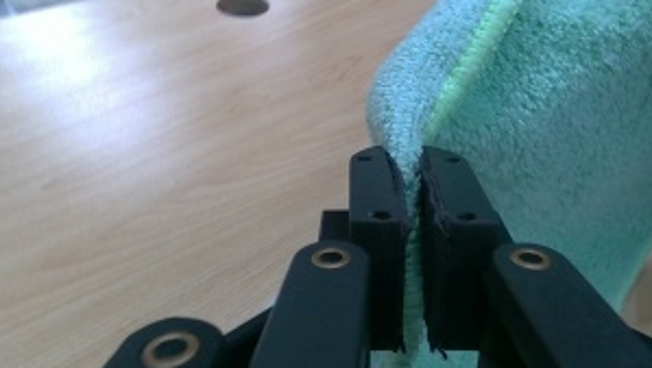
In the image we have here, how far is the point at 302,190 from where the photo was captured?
0.297m

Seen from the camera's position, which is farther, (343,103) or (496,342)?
(343,103)

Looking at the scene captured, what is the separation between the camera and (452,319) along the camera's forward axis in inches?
3.24

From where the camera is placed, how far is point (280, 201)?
0.290 m

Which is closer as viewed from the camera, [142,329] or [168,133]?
[142,329]

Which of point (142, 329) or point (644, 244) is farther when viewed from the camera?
point (644, 244)

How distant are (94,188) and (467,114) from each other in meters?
0.237

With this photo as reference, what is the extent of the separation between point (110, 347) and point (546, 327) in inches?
8.45

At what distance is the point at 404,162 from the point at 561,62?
6.9 cm

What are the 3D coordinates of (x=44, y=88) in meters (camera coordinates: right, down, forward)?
(-0.197, -0.068, 0.355)

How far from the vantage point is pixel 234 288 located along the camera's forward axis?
0.246m

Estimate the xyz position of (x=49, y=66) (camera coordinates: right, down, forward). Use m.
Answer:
(-0.204, -0.087, 0.374)

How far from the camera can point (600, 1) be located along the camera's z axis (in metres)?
0.141

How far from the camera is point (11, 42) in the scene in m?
0.394

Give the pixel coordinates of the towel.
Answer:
(589,96)

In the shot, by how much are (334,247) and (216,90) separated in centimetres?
30.9

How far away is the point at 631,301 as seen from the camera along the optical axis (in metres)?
0.247

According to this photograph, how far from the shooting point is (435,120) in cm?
12.3
